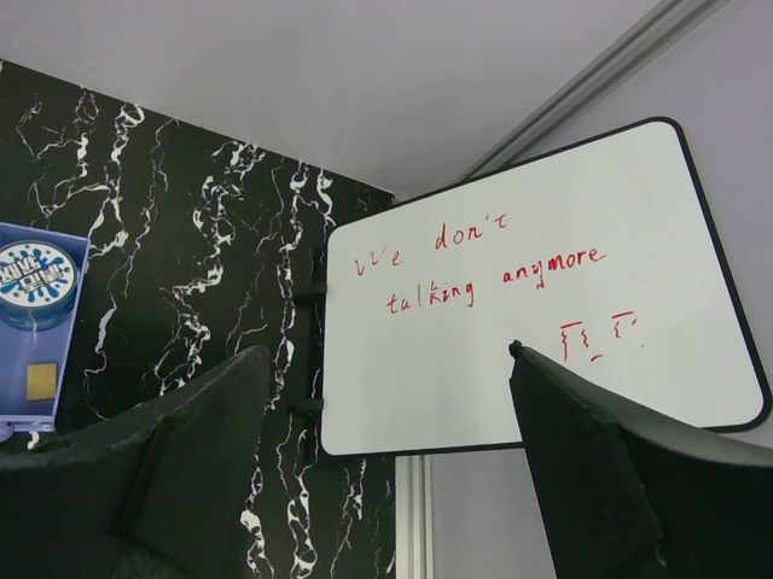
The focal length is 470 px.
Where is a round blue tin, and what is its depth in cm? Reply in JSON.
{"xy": [39, 274], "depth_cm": 40.3}
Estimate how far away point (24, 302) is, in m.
0.391
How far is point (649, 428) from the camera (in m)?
0.081
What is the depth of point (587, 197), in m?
0.465
